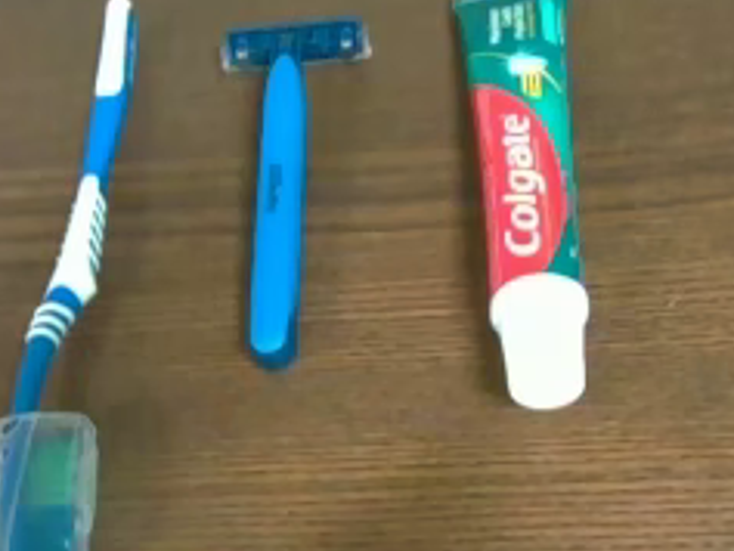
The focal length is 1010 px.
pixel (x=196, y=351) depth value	25 centimeters
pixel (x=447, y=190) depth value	27 centimeters
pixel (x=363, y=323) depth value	24 centimeters
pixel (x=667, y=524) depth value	20 centimeters
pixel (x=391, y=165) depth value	27 centimeters
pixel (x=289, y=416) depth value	23 centimeters
